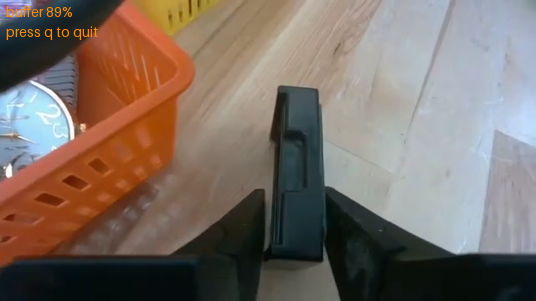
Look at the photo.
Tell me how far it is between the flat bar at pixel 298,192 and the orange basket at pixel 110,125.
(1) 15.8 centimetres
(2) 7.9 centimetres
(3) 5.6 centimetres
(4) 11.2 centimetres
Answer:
3
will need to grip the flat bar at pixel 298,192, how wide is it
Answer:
1.6 centimetres
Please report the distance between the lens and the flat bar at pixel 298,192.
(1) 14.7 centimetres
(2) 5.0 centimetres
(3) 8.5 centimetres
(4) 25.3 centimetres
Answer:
3
